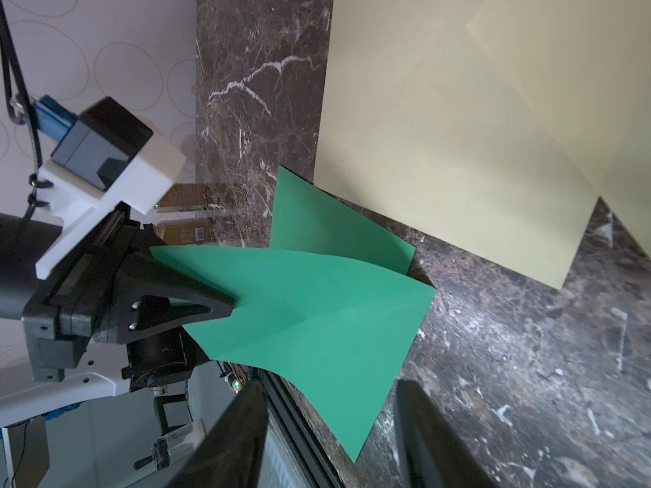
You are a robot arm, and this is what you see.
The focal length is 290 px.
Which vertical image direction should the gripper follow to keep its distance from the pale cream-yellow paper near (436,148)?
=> down
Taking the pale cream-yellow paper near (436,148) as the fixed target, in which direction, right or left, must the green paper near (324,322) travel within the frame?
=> right
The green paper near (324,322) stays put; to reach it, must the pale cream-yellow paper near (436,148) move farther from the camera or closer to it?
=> farther
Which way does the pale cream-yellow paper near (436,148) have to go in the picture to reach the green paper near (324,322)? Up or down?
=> down
